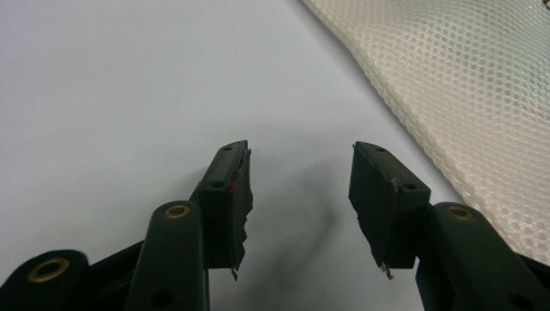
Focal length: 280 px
camera depth of the point at (297, 272) - 11 centimeters.
farther of the point at (515, 231) and the point at (238, 230) - The point at (515, 231).
distance camera to the point at (293, 211) - 12 centimeters.
range the point at (232, 189) to the point at (293, 211) - 5 centimeters.
the point at (232, 189) distance from lens - 7 centimeters.
